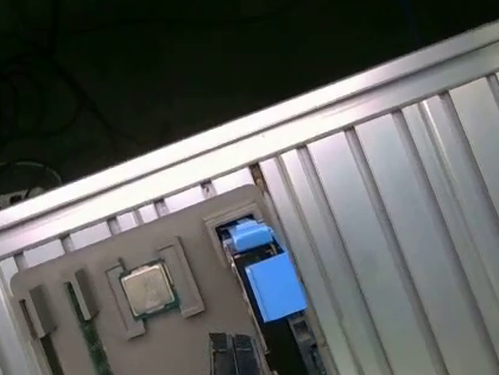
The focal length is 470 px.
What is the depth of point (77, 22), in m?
1.23
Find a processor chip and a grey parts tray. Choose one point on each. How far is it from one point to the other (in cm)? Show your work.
Processor chip: at (146, 286), depth ≈ 34.8 cm
Grey parts tray: at (122, 311), depth ≈ 35.1 cm
Offset across the image ≈ 2.7 cm
Depth offset = 35.1 − 34.8 = 0.3 cm
Total distance = √(offset across the image² + depth offset²) = √(2.7² + 0.3²) = 2.7 cm
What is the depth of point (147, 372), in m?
0.36
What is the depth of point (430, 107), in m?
0.37
